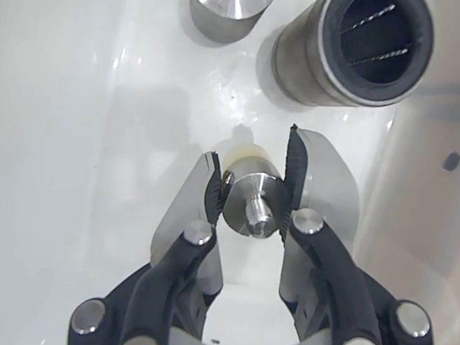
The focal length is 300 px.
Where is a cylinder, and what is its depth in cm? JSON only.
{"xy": [362, 48], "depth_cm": 14.9}
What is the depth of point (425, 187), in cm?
16.0
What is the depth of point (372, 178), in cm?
19.9
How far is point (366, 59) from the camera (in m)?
0.147
